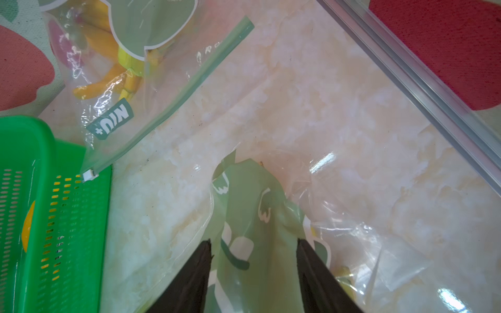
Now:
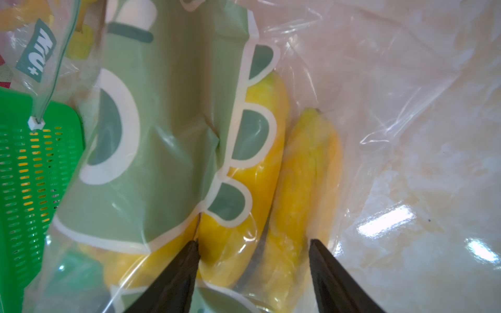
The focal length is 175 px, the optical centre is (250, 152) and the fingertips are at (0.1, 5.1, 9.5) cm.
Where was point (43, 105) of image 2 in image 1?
[104, 163]
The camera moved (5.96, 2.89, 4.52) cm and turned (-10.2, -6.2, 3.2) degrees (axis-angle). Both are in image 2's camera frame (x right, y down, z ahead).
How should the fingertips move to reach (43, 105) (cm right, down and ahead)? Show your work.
Same point in image 1: (104, 163)
Lens distortion: small
Without the rotation = (104, 163) rotated by (10.2, 6.2, -3.2) degrees = (133, 139)
Shift in x = 133 - 43 = 90 px
Pixels from centre = 133 - 250 = -117 px
Depth = (focal length * move right - pixels from centre * move ahead) / shift = (175 * 5.96 - (-117) * 4.52) / 90 = (1043 - (-528.84)) / 90 = 1571.84 / 90 = 17.5 cm
Right of the camera ~ -20.6 cm
Down from the camera ~ -4.3 cm
Offset = (right, down, depth) - fingertips = (-20.6, -4.3, 17.5) - (0.1, 5.1, 9.5) = (-20.7, -9.4, 8.0) cm
Would closing now pinch that exact spot? no
